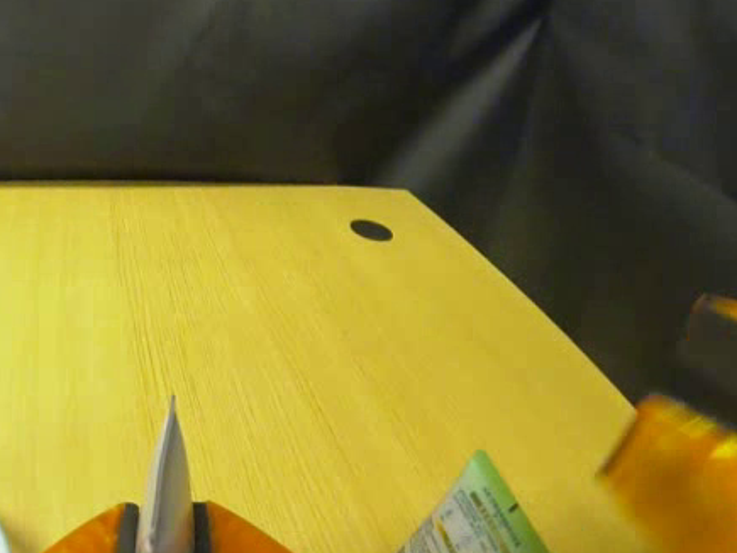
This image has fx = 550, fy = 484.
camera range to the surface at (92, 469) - 272mm
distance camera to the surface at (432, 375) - 459mm
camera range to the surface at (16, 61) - 451mm
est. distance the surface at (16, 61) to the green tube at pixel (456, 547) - 617mm
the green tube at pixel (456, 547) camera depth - 184mm
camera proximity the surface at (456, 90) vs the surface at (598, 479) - the surface at (598, 479)
